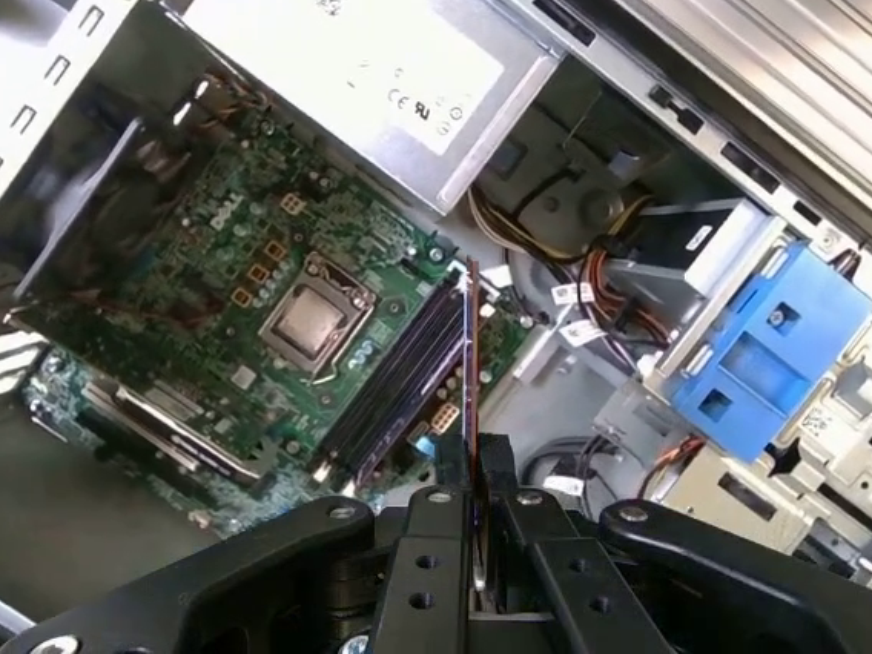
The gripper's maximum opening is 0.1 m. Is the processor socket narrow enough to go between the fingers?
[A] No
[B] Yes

B

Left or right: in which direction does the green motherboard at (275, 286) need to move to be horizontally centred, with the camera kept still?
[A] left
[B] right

B

